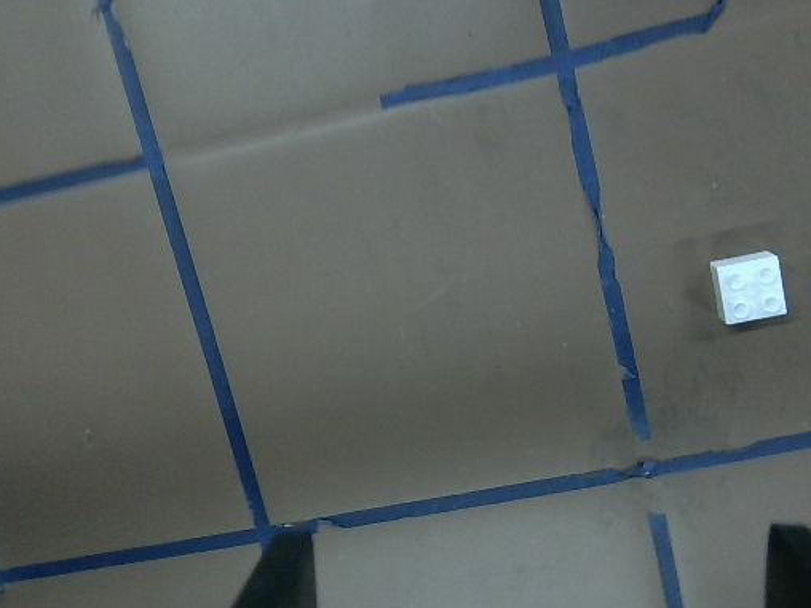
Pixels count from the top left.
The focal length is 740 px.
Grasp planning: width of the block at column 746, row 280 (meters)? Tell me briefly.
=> I'd put it at 0.033 m.
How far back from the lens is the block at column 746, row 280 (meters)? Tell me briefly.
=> The block at column 746, row 280 sits about 0.389 m away.
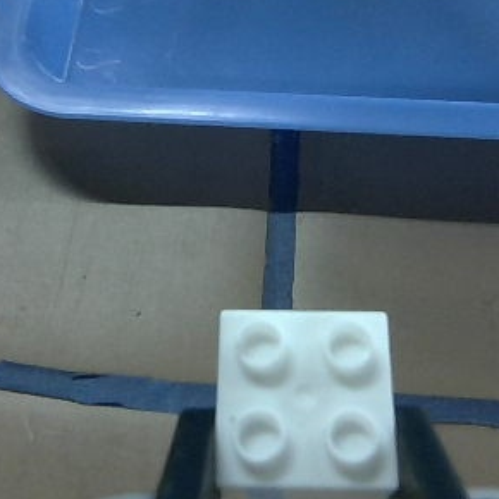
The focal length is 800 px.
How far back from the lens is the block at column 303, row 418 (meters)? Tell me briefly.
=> The block at column 303, row 418 sits about 0.144 m away.
